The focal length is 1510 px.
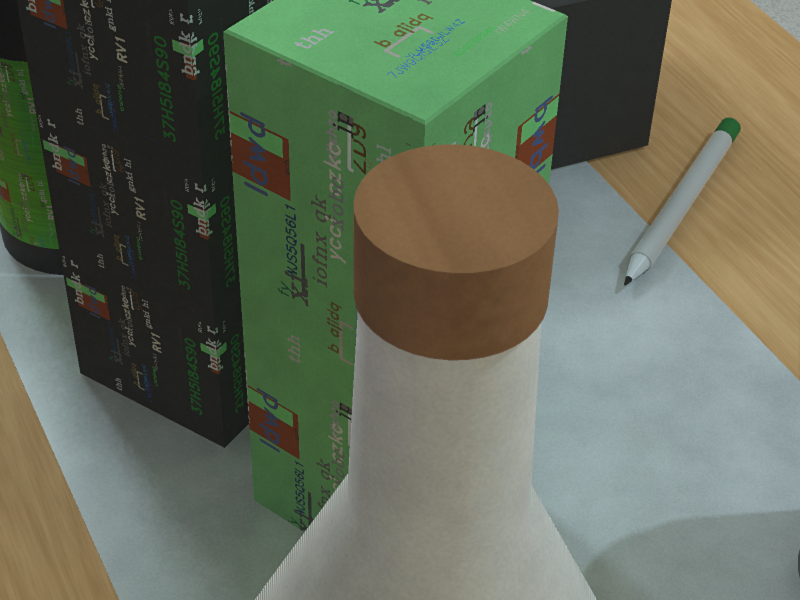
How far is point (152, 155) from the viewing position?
1.656 feet

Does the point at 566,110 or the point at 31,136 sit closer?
the point at 31,136

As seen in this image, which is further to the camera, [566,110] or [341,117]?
[566,110]

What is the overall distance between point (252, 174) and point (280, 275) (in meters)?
0.037

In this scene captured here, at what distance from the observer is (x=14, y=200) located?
63.8 centimetres

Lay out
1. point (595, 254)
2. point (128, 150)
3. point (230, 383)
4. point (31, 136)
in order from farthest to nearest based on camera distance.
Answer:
point (595, 254) > point (31, 136) > point (230, 383) > point (128, 150)

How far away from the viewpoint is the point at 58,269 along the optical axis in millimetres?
658

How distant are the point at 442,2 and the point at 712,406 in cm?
24.1

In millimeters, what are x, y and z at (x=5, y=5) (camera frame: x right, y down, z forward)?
(-150, -112, 572)

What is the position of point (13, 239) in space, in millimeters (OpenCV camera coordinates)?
(-168, -26, 657)

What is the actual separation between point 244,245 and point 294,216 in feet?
0.103

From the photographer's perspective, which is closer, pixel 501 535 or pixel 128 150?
pixel 501 535

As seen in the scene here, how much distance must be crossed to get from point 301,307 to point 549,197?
0.862 ft

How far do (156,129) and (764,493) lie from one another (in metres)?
0.267

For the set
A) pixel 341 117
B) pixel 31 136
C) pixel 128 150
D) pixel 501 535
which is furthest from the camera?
pixel 31 136

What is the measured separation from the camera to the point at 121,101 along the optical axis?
19.58 inches

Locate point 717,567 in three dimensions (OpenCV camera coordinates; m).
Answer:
(0.116, 0.097, 0.549)

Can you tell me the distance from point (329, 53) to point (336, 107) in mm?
16

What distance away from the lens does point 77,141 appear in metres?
0.524

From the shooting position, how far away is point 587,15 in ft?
2.197

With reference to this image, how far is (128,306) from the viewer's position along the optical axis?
566mm

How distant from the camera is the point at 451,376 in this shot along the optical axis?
22.4cm

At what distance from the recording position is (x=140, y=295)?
55.7 centimetres
